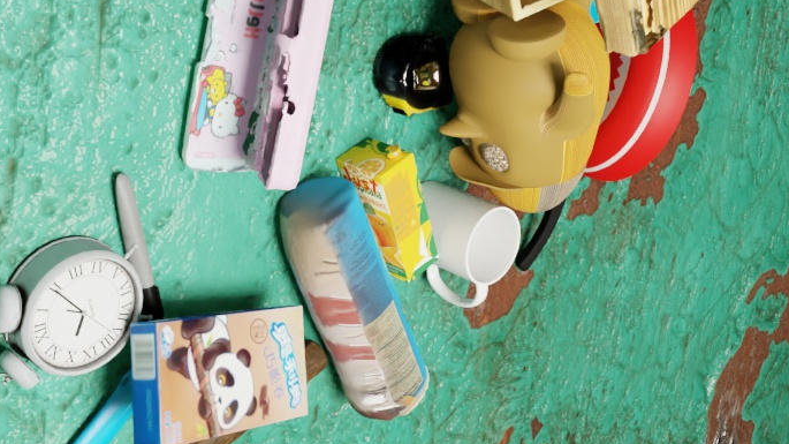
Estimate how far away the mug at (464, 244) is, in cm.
98.9
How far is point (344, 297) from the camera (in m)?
0.880
